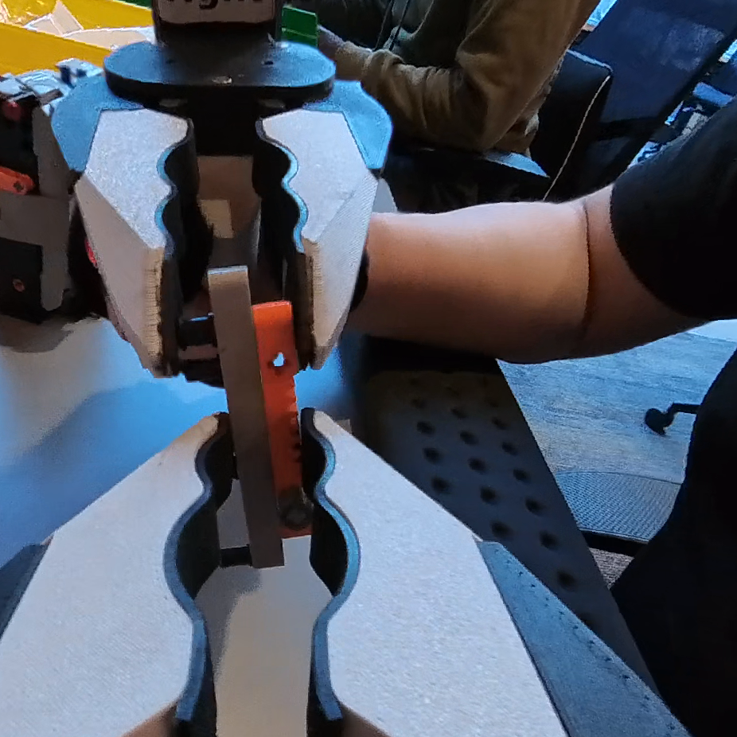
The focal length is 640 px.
Which of these two is further from the camera: the black perforated chair located at (x=458, y=459), point (x=481, y=131)? Point (x=481, y=131).
What's the range from the camera to point (x=524, y=657)? Around 75mm.
Given point (x=530, y=415) and point (x=126, y=603), return the one closer to the camera. Point (x=126, y=603).
